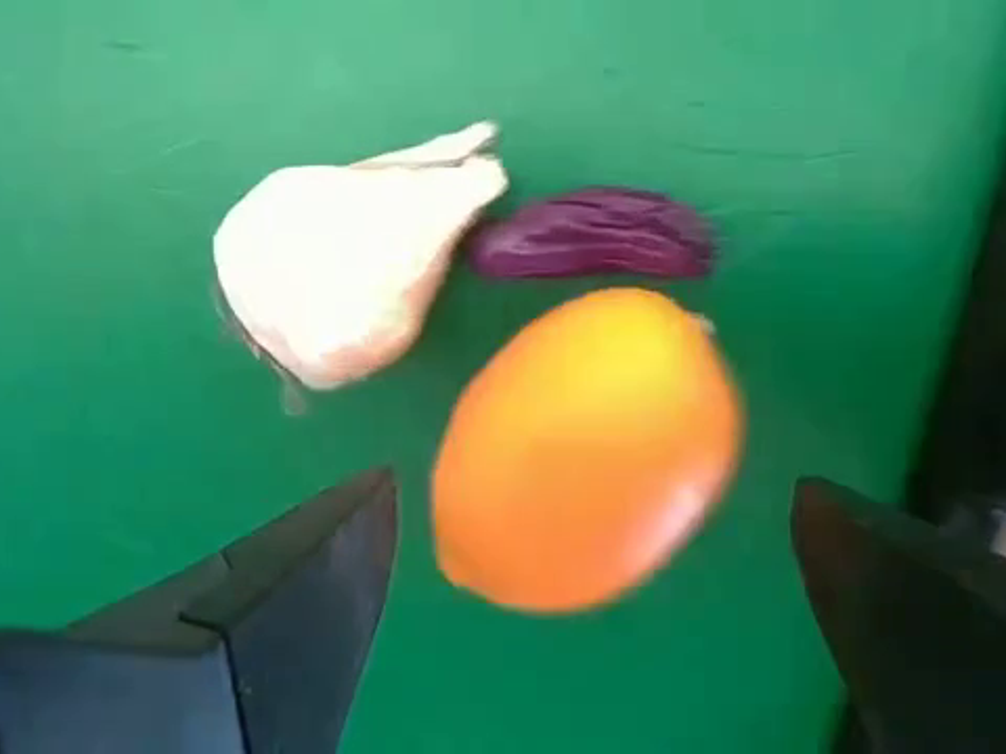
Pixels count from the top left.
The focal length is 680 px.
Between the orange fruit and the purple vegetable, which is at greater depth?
The purple vegetable.

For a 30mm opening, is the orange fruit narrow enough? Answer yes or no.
No.

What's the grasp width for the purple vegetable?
Approx. 18mm.

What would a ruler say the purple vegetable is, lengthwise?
Approx. 51mm.

